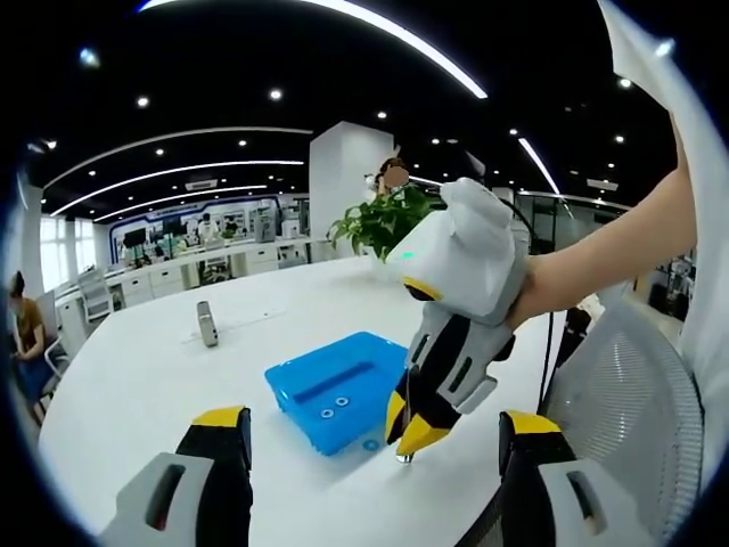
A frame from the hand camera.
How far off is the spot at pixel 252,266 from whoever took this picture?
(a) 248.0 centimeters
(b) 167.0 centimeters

a

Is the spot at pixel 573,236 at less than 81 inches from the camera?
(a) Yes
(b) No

b

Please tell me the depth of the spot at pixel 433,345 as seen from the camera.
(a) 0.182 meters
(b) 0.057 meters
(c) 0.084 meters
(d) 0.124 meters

a

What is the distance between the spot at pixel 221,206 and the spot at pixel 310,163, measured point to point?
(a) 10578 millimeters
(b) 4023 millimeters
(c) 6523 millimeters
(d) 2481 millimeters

d

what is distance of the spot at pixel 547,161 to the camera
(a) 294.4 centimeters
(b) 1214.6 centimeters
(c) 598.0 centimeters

a

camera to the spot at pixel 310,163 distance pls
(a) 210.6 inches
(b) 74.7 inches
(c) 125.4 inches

c

